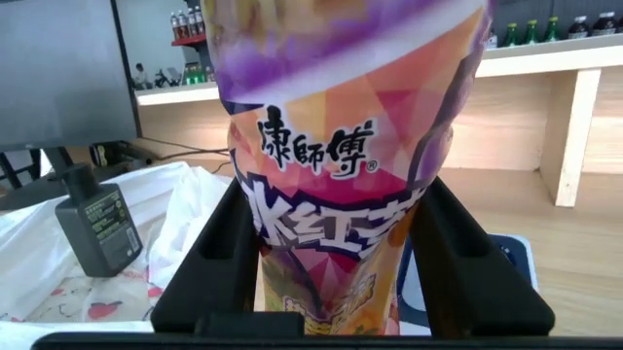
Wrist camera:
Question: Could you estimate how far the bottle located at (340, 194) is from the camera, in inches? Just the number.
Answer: 2.9

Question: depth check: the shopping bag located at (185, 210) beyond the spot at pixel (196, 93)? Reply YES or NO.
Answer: NO

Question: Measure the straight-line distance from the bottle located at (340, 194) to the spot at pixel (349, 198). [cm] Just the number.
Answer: 0.3

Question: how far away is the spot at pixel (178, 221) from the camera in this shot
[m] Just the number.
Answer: 0.378

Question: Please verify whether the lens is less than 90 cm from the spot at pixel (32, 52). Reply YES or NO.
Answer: YES

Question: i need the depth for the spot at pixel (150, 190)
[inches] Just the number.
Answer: 17.6

